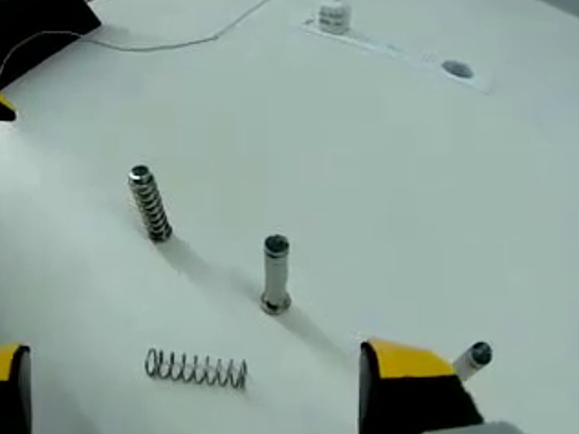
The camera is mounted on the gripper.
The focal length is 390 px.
Looking at the spot at pixel (330, 242) and the spot at pixel (382, 46), the one further back is the spot at pixel (382, 46).
The distance between the lens and the spot at pixel (299, 244) is 9.8 in.
The spot at pixel (2, 85) lies at roughly 15.6 in from the camera.
Relative to the camera, the spot at pixel (266, 8) sits at a depth of 20.7 in.
Of the spot at pixel (211, 244) and the spot at pixel (261, 112), nearest the camera position is the spot at pixel (211, 244).
